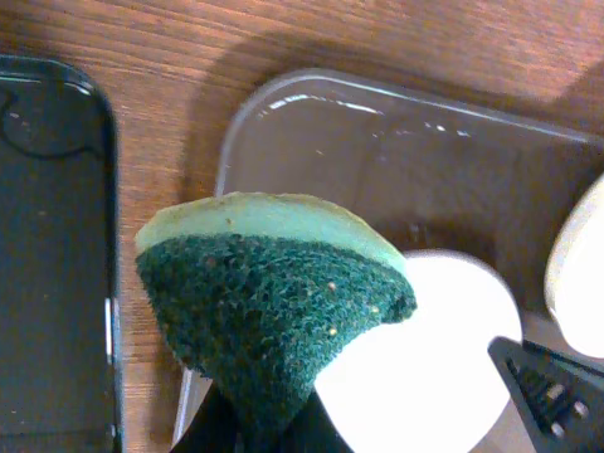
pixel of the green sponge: column 278, row 290
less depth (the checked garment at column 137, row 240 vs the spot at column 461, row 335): Not visible.
